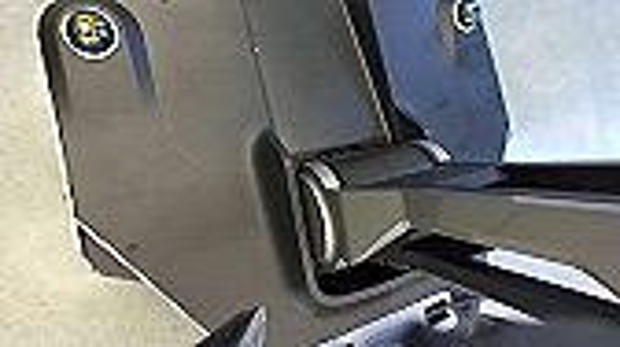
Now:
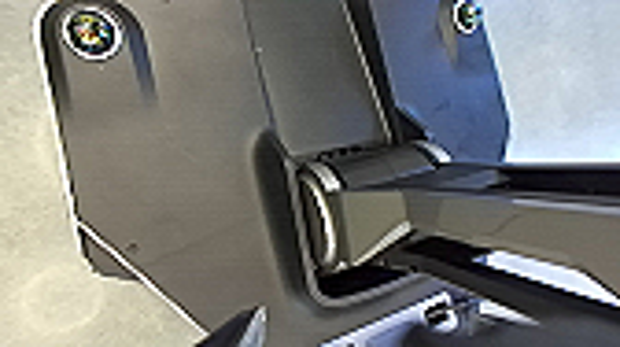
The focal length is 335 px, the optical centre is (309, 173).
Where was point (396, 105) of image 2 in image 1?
[396, 105]
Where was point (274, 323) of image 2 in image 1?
[274, 322]
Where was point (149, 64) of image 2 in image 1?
[149, 65]
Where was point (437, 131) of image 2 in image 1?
[436, 130]
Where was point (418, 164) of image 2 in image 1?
[418, 163]
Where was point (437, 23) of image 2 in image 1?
[437, 24]
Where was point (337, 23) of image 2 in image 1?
[337, 25]
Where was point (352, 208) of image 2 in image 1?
[351, 207]
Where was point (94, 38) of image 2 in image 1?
[93, 38]
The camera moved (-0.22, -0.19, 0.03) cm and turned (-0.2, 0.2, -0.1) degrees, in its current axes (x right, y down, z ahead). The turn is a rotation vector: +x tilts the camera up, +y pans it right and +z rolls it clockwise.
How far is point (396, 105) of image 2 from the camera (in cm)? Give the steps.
Same point in image 1: (396, 105)
Lens distortion: small
Corrected for the turn = (396, 105) rotated by (0.2, -0.2, 0.1) degrees = (395, 104)
Parallax in x = 395 - 396 = -1 px, too small to triangulate
Depth by eye ≈ 49.9 cm
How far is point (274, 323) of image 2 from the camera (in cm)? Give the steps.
Same point in image 1: (274, 322)
Lens distortion: small
Corrected for the turn = (274, 322) rotated by (0.2, -0.2, 0.1) degrees = (273, 321)
Parallax in y = 321 - 323 = -2 px, too small to triangulate
Depth by eye ≈ 38.9 cm
